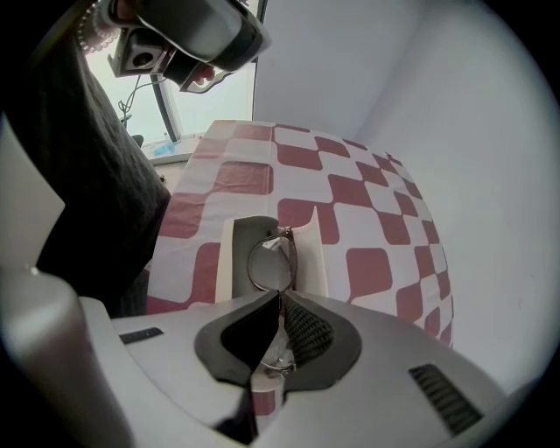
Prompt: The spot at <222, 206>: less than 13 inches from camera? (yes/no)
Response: Yes

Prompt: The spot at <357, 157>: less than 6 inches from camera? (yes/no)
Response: No

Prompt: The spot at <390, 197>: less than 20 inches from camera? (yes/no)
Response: Yes

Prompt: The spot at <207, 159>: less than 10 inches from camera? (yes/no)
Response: Yes

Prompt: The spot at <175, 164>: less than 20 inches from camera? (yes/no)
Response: No

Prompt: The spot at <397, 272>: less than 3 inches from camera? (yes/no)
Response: No

